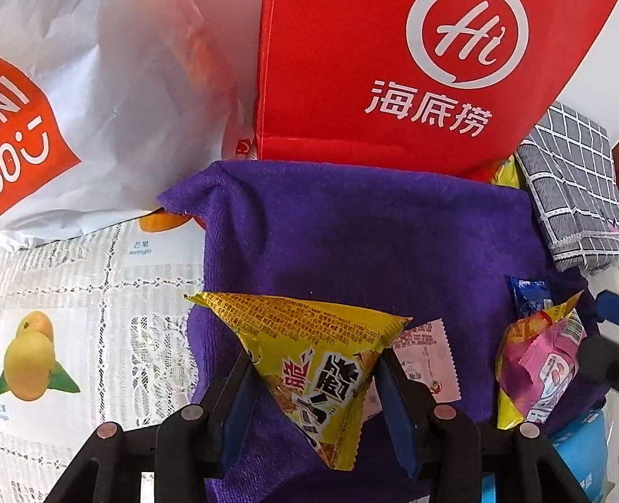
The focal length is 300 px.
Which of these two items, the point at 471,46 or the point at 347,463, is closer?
the point at 347,463

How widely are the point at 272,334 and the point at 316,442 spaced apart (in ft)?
0.160

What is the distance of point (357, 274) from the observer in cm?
19.8

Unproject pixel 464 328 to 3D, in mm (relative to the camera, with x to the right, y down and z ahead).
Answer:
(112, 53, 189)

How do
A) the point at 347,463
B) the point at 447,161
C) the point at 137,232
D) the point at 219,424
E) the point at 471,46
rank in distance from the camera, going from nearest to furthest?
the point at 219,424
the point at 347,463
the point at 471,46
the point at 137,232
the point at 447,161

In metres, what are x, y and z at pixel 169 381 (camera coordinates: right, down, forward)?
(-0.082, 0.073, 0.146)

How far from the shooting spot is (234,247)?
0.173 meters

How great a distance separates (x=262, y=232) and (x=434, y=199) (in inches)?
5.47

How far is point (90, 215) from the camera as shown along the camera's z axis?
175 mm

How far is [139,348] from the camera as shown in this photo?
15.2 centimetres

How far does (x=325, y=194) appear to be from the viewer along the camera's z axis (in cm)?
20.9

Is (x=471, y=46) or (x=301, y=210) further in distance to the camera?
(x=301, y=210)

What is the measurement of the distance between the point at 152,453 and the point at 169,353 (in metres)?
0.103

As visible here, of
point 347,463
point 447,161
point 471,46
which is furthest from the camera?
point 447,161

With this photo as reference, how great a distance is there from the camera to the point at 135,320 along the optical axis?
16.0 centimetres

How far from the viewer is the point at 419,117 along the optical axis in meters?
0.181

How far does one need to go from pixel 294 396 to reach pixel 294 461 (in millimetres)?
60

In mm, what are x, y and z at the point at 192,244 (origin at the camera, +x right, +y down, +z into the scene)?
(-81, -6, 194)

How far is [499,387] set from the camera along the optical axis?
0.157 meters

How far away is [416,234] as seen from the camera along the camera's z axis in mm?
223

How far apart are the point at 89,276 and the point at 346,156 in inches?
8.09

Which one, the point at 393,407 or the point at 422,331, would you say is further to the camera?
the point at 422,331

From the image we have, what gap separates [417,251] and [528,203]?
0.474ft
